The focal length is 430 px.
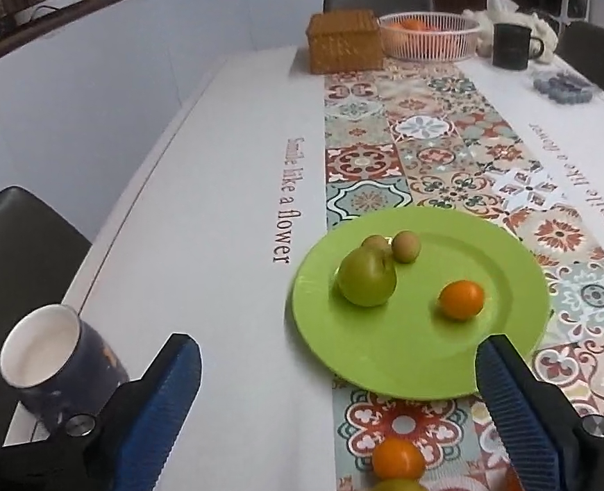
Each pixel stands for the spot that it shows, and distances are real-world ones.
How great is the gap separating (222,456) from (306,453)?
0.200 ft

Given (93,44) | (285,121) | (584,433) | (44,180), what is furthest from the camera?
(93,44)

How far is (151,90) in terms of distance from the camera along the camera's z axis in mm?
1665

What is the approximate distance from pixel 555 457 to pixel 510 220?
408mm

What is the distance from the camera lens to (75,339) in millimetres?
275

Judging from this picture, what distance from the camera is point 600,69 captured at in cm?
70.9

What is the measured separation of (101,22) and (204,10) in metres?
0.62

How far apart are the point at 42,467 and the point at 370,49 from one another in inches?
35.72

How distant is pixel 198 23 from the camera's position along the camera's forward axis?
1759mm

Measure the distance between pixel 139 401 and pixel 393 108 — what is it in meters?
0.68

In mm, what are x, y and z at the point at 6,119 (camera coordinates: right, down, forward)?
(-754, -304, 855)

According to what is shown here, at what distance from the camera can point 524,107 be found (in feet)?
2.12

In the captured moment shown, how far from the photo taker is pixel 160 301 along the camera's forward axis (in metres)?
0.41

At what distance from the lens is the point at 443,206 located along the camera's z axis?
45.9cm

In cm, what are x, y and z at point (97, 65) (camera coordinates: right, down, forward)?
(-71.5, -60.2, 125.3)

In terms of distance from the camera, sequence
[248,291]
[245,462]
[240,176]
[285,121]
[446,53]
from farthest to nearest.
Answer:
[446,53], [285,121], [240,176], [248,291], [245,462]

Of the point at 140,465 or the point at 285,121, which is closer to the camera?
the point at 140,465

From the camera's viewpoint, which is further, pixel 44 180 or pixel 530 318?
pixel 44 180

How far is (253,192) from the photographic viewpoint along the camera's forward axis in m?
0.54

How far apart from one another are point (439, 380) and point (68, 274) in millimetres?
448

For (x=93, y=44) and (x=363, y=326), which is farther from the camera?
(x=93, y=44)

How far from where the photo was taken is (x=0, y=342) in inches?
14.42

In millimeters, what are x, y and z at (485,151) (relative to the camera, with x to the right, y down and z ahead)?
(252, -129, 540)
